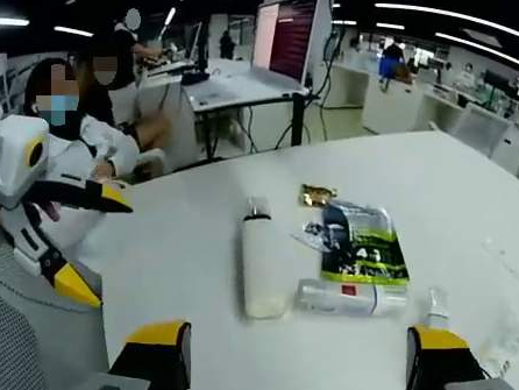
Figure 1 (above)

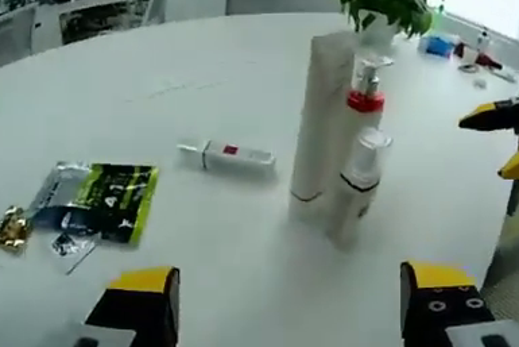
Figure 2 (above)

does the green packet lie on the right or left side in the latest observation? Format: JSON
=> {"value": "left"}
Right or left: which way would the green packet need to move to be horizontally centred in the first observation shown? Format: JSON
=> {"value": "left"}
